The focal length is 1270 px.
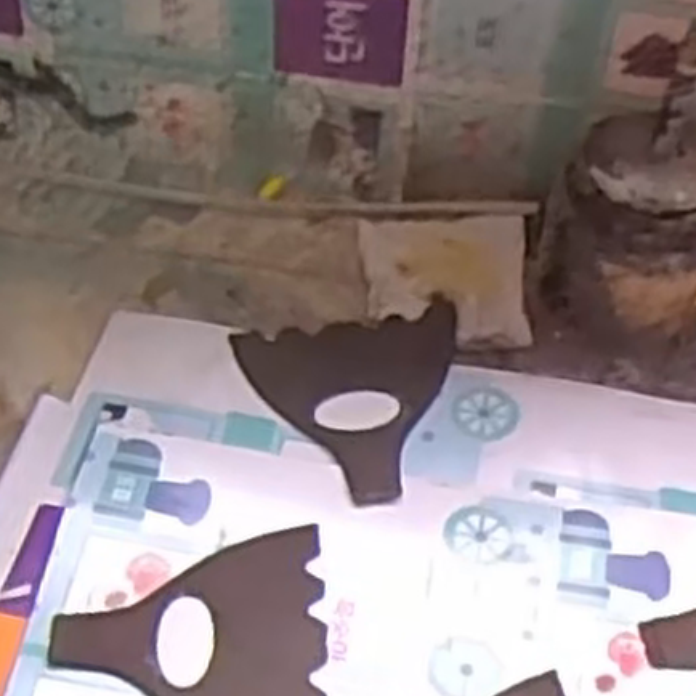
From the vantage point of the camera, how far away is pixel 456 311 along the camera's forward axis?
78.5 centimetres

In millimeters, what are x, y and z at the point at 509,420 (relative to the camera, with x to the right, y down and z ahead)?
(94, 43, 740)

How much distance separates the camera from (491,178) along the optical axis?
830mm

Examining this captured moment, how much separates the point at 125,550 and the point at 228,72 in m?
0.319

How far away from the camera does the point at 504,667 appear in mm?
642

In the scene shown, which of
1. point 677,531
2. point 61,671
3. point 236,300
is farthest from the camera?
point 236,300

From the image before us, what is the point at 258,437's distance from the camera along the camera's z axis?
0.726 metres

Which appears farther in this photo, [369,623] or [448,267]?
[448,267]

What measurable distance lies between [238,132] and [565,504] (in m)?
0.325

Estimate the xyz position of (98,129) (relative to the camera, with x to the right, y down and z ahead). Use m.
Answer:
(-0.164, -0.143, 0.841)

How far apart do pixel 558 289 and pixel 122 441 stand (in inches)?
10.86

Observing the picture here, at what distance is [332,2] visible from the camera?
2.496 ft

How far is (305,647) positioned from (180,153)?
35.5 cm

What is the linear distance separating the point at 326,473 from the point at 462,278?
0.557 ft

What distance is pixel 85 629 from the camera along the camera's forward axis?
635 millimetres

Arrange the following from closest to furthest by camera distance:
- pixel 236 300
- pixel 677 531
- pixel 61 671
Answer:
pixel 61 671 < pixel 677 531 < pixel 236 300

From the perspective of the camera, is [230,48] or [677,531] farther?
[230,48]

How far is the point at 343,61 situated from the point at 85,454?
289mm

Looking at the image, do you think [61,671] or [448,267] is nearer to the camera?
[61,671]

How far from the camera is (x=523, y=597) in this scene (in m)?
0.668

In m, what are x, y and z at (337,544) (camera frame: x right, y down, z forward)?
(-0.006, 0.106, 0.682)

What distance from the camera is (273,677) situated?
631 millimetres

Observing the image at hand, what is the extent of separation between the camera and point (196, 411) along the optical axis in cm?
73.6
